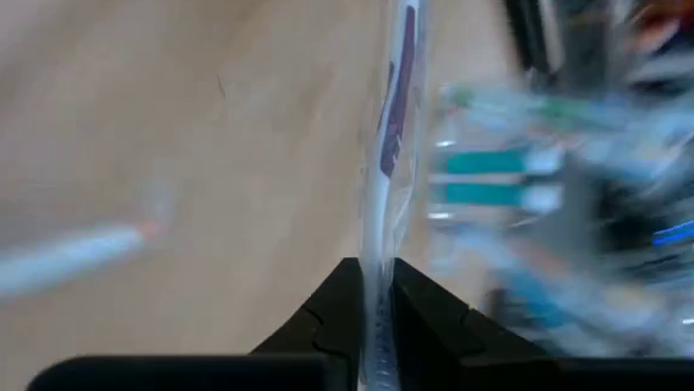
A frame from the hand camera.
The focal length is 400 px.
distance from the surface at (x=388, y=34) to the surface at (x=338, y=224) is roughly 15 cm
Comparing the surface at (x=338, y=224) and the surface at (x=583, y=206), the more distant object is the surface at (x=583, y=206).
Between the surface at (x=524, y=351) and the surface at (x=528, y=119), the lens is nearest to the surface at (x=524, y=351).
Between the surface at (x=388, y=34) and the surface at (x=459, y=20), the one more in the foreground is the surface at (x=388, y=34).
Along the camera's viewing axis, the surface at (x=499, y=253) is 35 cm out.
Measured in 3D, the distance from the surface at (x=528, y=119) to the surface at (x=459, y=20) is 13 cm.
